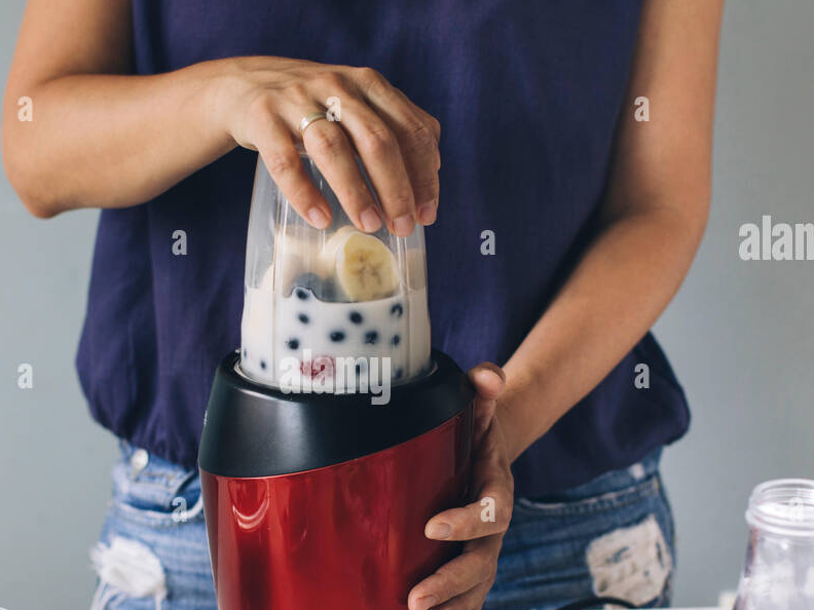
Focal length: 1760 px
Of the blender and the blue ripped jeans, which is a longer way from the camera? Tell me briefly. The blue ripped jeans is further away.
